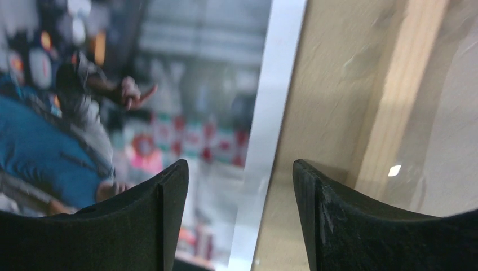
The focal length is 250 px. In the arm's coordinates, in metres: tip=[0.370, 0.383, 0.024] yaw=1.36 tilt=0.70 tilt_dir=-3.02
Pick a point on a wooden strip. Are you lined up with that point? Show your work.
Wooden strip: at (374, 160)
Spot straight below the gripper: (243, 161)
Error right in the image ≈ 0.075 m
Error up in the image ≈ 0.006 m
Image right, in the arm's axes = (cos(yaw), sin(yaw)) = (cos(1.36), sin(1.36)) = (0.209, 0.978)
Image up, in the arm's axes = (-sin(yaw), cos(yaw)) = (-0.978, 0.209)
Move = error right * image right + error up * image up = 0.075 * (0.209, 0.978) + 0.006 * (-0.978, 0.209) = (0.010, 0.075) m
Goal = tip + move = (0.370, 0.383) + (0.010, 0.075) = (0.380, 0.458) m
Length of the move = sqrt(0.010^2 + 0.075^2) = 0.076 m
Lined up (within 0.02 m)? 0.076 >= 0.02, so no
